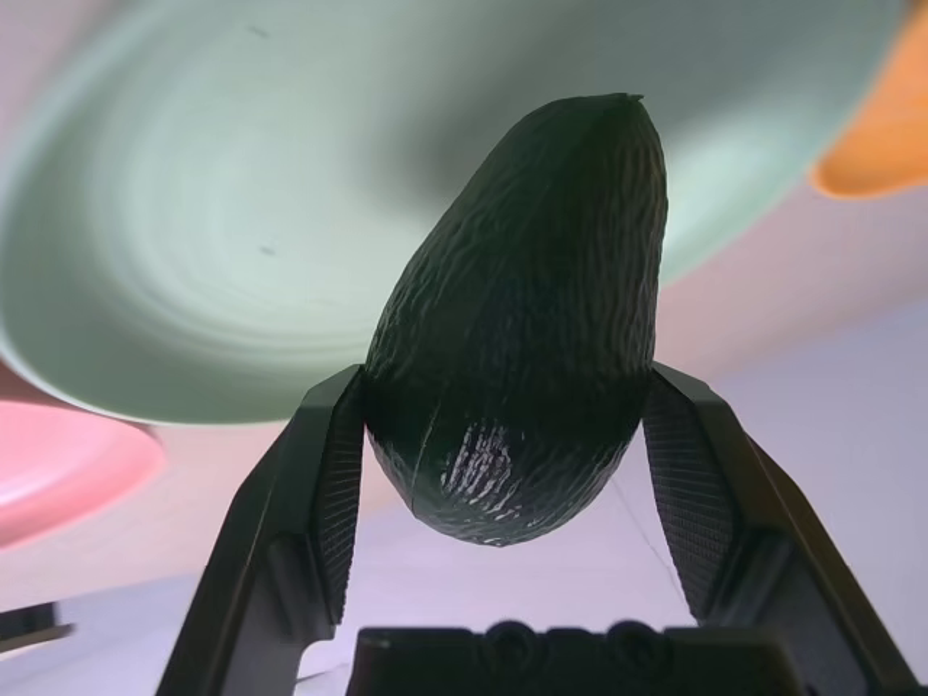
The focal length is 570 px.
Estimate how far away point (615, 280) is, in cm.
10.2
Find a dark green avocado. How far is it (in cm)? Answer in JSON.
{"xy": [511, 355], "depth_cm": 10.0}
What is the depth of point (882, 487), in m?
0.54
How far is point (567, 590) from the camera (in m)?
0.61
